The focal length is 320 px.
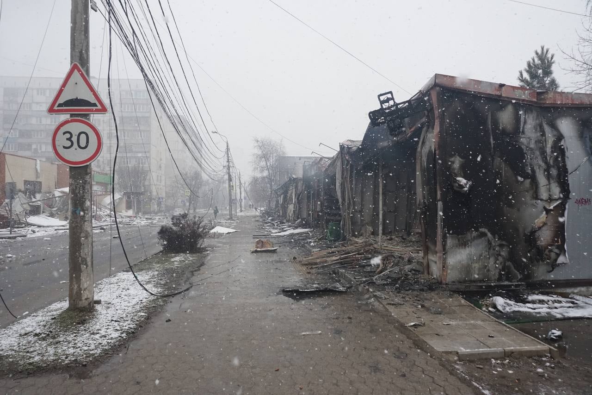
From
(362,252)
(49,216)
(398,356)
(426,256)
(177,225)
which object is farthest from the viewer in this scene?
(49,216)

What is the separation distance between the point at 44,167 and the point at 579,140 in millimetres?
41892

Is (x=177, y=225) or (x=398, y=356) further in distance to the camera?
(x=177, y=225)

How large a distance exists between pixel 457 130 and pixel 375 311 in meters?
3.73

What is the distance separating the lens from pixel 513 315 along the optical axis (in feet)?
17.1

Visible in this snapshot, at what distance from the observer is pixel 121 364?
3414 millimetres

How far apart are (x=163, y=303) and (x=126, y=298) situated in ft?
2.16

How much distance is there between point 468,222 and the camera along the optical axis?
6.11 meters

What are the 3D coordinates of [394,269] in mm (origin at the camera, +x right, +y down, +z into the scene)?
(2273, 1668, 7469)

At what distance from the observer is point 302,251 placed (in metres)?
12.7

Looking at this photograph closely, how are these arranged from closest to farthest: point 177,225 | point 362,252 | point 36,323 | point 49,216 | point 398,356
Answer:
1. point 398,356
2. point 36,323
3. point 362,252
4. point 177,225
5. point 49,216

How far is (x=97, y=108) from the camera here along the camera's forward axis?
4.81 meters

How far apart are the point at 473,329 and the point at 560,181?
154 inches

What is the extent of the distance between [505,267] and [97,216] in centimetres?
3310

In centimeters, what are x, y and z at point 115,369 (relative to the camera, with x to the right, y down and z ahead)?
(-184, 176, 329)

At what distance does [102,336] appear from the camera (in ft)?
13.1

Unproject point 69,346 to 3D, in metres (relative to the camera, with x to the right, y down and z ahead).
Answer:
(-2.61, 1.71, 3.71)

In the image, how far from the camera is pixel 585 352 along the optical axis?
3.96 metres

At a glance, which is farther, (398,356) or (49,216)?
(49,216)

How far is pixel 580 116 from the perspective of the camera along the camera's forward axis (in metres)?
6.40

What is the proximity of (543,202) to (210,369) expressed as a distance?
6560 millimetres

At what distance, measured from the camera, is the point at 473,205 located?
20.1 feet
